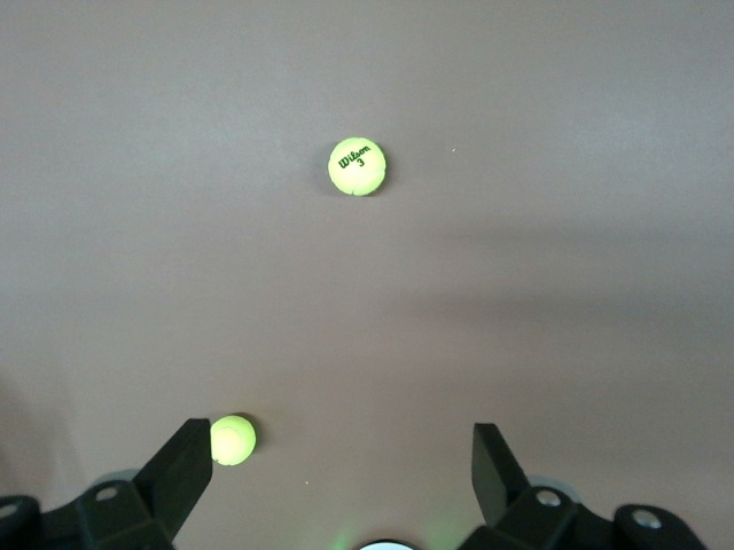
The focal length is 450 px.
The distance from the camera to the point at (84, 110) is 570 mm.
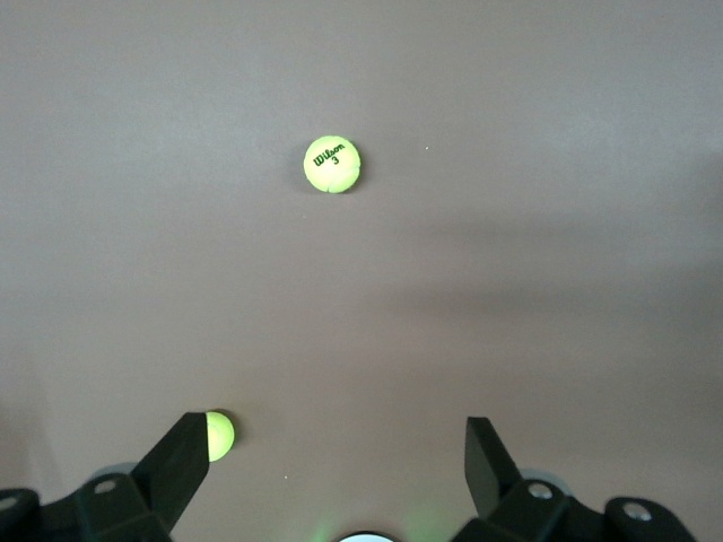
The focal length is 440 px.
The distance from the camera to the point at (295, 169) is 574 mm.
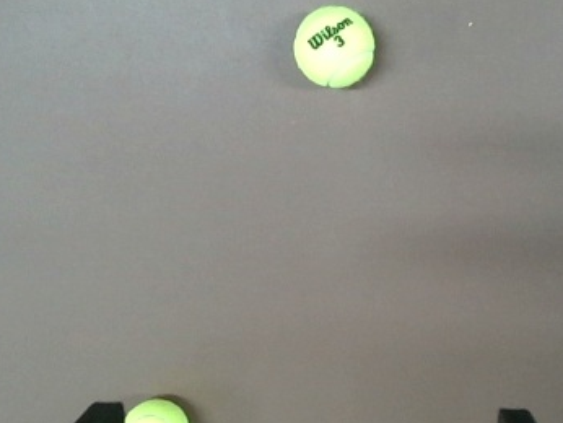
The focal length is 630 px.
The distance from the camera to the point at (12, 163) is 643 mm.
